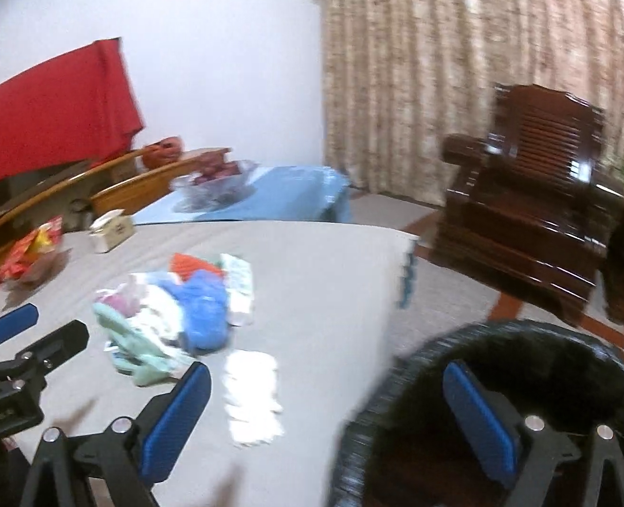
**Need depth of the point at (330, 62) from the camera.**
~226.0 centimeters

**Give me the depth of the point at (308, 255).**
~49.0 centimeters

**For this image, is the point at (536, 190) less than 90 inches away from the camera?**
yes

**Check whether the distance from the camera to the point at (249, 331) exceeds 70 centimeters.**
no

